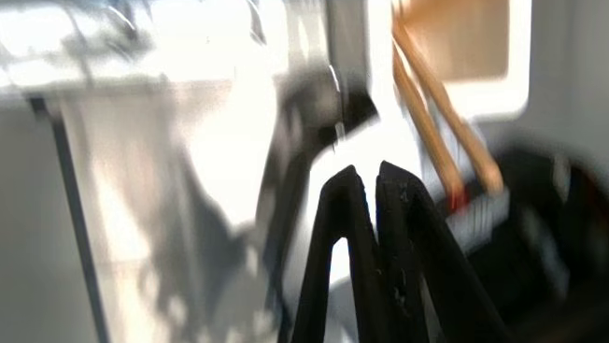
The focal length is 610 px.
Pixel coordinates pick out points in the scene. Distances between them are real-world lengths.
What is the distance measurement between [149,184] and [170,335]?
0.809 ft

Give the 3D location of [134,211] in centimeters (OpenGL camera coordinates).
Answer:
(-24.5, -5.8, -86.7)

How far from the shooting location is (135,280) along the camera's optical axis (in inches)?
35.22

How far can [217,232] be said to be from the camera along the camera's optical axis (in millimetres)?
899

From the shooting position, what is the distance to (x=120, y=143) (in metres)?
0.839

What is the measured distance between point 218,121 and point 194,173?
0.082m

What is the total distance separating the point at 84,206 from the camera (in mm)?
856

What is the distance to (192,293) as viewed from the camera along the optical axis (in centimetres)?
91.7

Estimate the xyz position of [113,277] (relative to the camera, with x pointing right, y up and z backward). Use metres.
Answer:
(-0.284, -0.156, -0.887)

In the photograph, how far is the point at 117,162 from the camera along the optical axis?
843 mm

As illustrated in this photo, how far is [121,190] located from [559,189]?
1.899 feet

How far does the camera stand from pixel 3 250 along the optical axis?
1.741 feet

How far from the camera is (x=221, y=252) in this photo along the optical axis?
90.9 centimetres

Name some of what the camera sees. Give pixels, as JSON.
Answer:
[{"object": "chopsticks", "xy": [462, 133]}]

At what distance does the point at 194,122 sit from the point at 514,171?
428 mm
